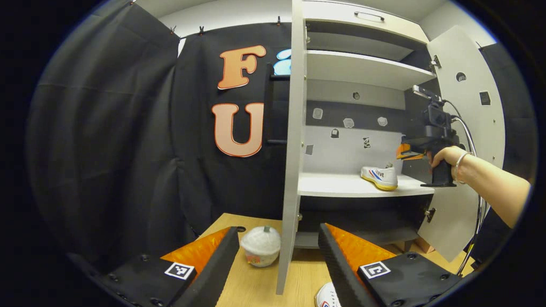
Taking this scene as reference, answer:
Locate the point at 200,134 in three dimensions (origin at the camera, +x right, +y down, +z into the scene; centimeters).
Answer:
(-41.4, -12.1, 90.6)

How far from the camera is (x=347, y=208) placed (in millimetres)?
655

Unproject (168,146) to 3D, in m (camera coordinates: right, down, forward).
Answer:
(-0.578, -0.043, 0.822)

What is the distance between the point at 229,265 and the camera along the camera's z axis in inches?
4.20

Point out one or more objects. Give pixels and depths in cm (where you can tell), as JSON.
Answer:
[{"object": "white cup", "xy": [260, 245], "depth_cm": 43.7}, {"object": "shoe cabinet", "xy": [358, 70], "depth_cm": 50.7}, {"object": "wooden table", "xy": [263, 303]}]

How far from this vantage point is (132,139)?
624mm

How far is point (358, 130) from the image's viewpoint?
0.654m

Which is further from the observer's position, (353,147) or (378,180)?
(353,147)

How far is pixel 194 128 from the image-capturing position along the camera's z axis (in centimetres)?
91.1

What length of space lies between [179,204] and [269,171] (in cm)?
56.2

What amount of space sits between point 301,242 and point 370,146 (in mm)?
521

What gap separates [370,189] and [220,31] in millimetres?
1405

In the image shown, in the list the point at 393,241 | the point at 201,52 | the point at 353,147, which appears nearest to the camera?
the point at 393,241

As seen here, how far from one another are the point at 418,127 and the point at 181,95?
1.245 m

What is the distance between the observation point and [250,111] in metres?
0.834

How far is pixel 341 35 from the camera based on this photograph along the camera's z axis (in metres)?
0.498

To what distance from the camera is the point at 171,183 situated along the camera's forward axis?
2.570 feet

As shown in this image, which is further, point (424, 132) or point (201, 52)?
point (201, 52)
